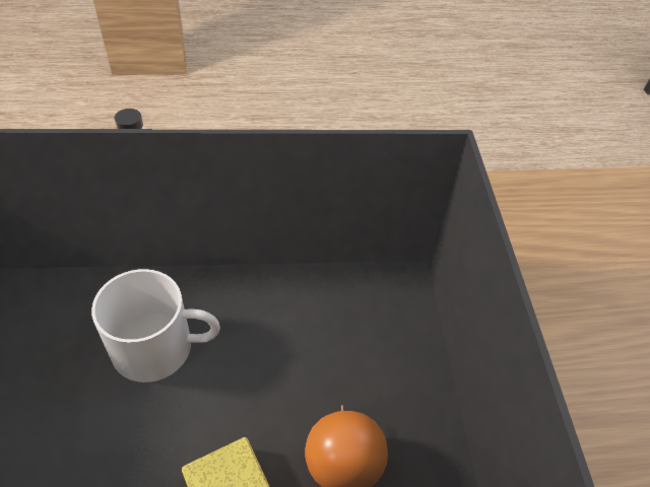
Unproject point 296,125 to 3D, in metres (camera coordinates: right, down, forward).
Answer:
(-0.094, -0.383, 1.927)

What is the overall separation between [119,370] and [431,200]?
0.399 meters

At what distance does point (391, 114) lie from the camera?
199.4 centimetres

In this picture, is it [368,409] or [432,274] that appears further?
[432,274]

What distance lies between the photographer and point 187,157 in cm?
61.7

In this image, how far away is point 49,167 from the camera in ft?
2.016

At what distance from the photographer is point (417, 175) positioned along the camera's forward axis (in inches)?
25.97

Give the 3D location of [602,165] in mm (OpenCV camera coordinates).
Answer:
(884, -247, 1894)

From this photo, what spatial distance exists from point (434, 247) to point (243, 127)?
1.278m

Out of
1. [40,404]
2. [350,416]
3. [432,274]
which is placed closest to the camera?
[350,416]

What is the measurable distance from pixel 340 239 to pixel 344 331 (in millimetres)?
113

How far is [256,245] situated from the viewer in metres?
0.735

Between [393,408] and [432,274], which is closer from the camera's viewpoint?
[393,408]

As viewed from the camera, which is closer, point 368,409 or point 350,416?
point 350,416

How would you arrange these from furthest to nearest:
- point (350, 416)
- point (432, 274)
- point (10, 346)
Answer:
point (432, 274) > point (10, 346) > point (350, 416)

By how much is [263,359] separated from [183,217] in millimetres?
188

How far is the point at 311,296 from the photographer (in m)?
0.738

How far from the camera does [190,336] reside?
0.663 m

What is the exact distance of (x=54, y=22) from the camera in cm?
221.5

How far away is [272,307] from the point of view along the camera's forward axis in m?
0.724

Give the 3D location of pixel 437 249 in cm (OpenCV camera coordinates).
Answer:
(13.9, 0.7, 73.8)

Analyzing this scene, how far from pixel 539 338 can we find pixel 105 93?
6.042 feet

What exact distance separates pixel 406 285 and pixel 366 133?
232 mm
